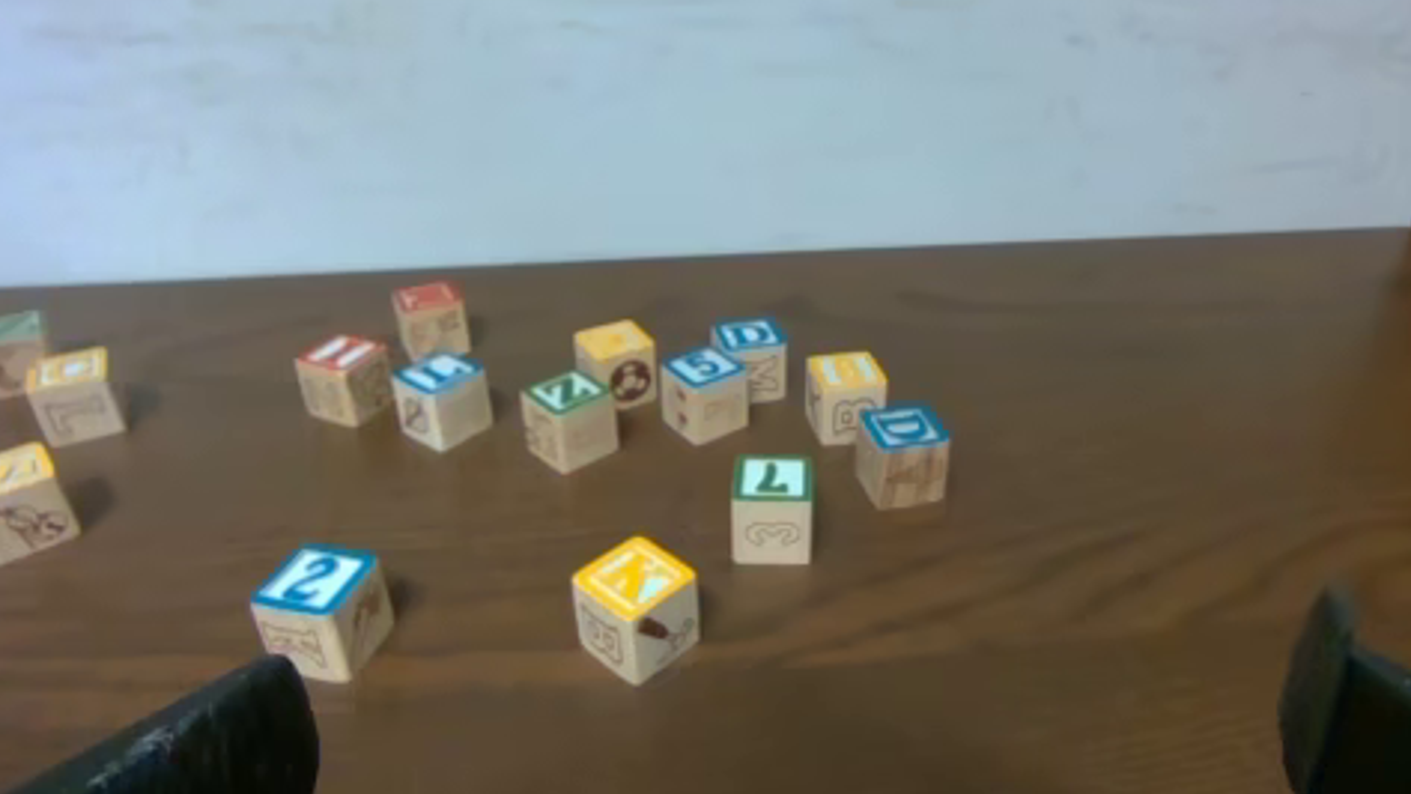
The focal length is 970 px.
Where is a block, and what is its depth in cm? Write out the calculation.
Location: (636, 586)
Edges: (584, 647), (689, 568)
Size in the image = sqrt((689 - 584)^2 + (647 - 568)^2) = 131 px
True size: about 4.5 cm
Distance from the camera = focal length * true size / size in the image = 970 * 4.5 / 131 = 33.3 cm
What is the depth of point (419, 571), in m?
0.36
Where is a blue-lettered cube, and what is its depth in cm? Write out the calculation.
Location: (445, 410)
Edges: (442, 353), (442, 449)
Size in the image = 449 - 353 = 96 px
True size: about 4.3 cm
Distance from the camera = focal length * true size / size in the image = 970 * 4.3 / 96 = 43.4 cm
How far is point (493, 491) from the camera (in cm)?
40.5
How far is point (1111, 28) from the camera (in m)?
0.59
